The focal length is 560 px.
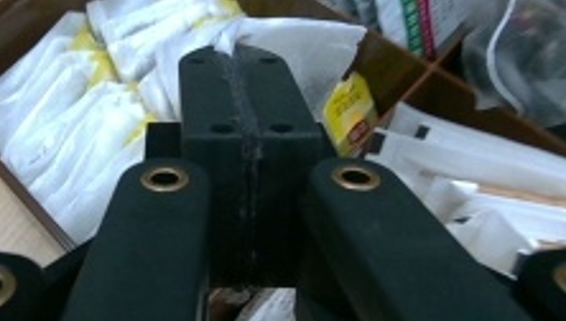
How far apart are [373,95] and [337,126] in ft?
0.073

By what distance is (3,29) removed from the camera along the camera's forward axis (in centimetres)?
18.8

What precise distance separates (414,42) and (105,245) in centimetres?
17.1

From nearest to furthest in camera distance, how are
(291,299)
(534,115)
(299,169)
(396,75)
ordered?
(299,169), (291,299), (534,115), (396,75)

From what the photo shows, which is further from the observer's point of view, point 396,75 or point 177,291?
point 396,75

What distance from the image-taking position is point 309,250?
0.282 feet

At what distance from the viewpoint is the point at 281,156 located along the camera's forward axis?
0.290 feet

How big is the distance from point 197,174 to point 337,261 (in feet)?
0.073

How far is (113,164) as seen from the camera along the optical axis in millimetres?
187

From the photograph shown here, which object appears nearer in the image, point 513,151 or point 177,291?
point 177,291

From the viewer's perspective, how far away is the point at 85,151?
0.611 feet

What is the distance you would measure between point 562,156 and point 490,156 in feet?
0.071

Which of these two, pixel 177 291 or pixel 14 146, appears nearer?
pixel 177 291

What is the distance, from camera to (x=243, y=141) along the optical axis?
0.087 meters

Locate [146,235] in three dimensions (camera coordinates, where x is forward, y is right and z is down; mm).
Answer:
(66, -16, 9)

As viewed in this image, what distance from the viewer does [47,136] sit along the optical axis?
0.609 feet

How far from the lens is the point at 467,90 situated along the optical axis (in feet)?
0.610

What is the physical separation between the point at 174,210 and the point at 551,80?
148 millimetres

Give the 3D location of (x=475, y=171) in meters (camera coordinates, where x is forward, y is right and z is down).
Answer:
(0.177, 0.056, 0.003)

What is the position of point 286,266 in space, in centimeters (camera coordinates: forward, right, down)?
(9.5, 0.0, 1.7)

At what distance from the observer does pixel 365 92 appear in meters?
0.216

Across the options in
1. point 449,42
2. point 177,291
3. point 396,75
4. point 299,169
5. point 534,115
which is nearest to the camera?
point 177,291

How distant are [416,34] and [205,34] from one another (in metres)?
0.079
